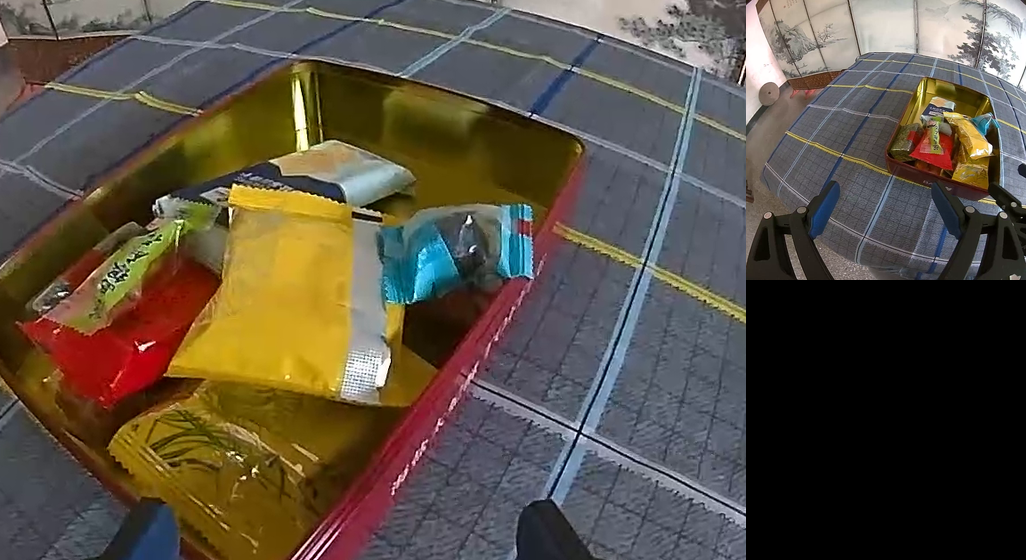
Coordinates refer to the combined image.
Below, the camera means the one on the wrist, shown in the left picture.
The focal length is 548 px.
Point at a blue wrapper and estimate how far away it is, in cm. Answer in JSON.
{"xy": [459, 261], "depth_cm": 17.9}
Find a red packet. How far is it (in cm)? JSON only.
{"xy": [125, 345], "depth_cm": 17.1}
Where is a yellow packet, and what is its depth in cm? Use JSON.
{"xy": [293, 310], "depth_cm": 16.0}
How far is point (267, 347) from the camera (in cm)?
15.2
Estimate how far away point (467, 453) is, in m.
0.19
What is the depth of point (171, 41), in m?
0.46
